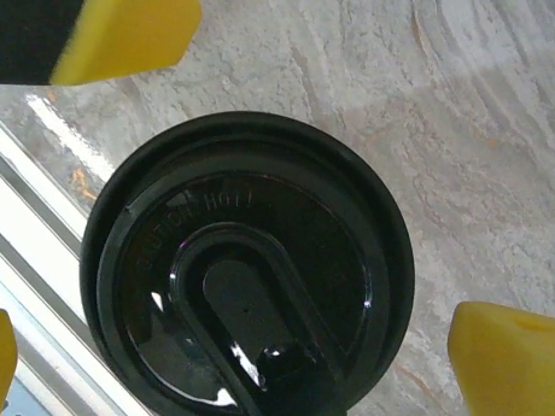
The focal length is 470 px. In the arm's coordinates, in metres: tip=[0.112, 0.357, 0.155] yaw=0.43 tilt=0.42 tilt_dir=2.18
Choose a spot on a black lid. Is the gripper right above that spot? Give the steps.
Black lid: pixel (244, 270)
Going straight down, the gripper lands at: (236, 307)
Offset right in the picture ≈ 0.002 m
Offset up in the picture ≈ 0.008 m
Picture right, in the arm's axes = (cos(yaw), sin(yaw)) = (cos(0.43), sin(0.43)) = (0.909, 0.417)
Picture up, in the arm's axes = (-sin(yaw), cos(yaw)) = (-0.417, 0.909)
Move = offset right × picture right + offset up × picture up = 0.002 × (0.909, 0.417) + 0.008 × (-0.417, 0.909) = (-0.002, 0.008) m
Goal = tip + move = (0.112, 0.357) + (-0.002, 0.008) = (0.110, 0.365) m
Distance to move = √((-0.002)² + 0.008²) = 0.008 m
Lined up (within 0.02 m)? 0.008 < 0.02, so yes
